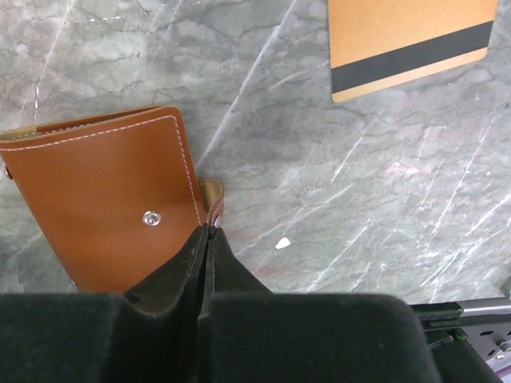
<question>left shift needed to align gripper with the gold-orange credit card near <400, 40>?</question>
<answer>no</answer>
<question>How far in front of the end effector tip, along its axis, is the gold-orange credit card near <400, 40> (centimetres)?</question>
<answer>Something like 7.9 centimeters.</answer>
